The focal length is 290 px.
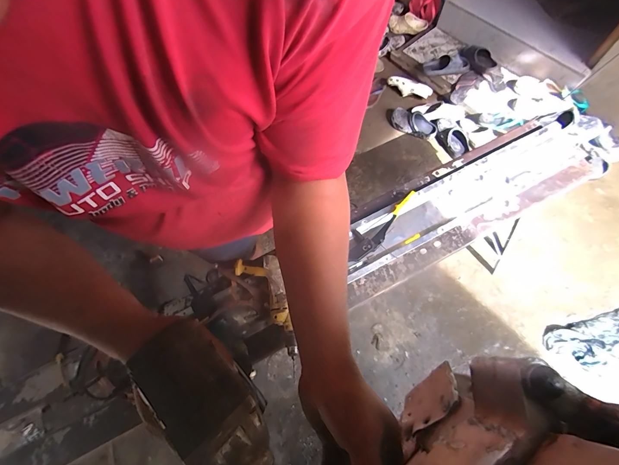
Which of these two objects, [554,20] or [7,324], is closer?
[7,324]

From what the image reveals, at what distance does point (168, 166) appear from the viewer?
243 mm

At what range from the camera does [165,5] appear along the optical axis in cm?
14.7

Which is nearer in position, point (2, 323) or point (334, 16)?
point (334, 16)

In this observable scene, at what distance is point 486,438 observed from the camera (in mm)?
229

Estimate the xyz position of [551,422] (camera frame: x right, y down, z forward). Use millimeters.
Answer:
(174, 136, 209)

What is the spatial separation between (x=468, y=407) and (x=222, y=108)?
0.375m

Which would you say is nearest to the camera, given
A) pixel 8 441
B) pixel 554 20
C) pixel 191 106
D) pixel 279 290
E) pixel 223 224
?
pixel 191 106

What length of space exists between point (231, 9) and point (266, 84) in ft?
0.137

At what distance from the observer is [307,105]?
0.755 feet

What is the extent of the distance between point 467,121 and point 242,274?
1.451 metres

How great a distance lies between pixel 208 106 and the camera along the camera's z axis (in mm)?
195

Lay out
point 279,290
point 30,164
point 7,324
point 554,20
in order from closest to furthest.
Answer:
1. point 30,164
2. point 279,290
3. point 7,324
4. point 554,20

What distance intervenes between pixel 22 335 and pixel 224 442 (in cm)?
169.2

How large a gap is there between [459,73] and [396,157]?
553mm

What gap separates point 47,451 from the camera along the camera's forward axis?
754mm

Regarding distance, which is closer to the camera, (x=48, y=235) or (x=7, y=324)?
(x=48, y=235)

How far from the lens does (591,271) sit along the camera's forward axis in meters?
1.451

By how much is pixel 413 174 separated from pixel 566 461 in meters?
1.555

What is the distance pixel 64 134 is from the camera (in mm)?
210

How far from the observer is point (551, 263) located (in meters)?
1.454

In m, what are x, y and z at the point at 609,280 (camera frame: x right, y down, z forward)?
(1.454, 0.234, 1.417)

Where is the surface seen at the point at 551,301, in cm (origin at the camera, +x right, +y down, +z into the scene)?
(110.8, 31.6, 133.6)
